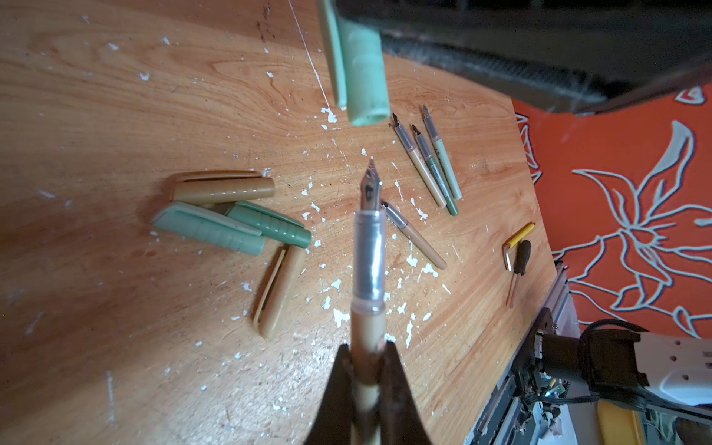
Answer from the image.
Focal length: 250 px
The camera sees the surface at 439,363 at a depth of 11 in.
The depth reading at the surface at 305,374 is 7 in.
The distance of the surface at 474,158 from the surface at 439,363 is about 11 in.
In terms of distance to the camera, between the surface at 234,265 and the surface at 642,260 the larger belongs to the surface at 642,260.
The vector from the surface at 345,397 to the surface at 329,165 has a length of 7 in.
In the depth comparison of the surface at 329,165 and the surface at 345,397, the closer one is the surface at 345,397.
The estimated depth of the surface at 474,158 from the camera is 16 in.
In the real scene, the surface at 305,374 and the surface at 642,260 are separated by 30 in, point to point.
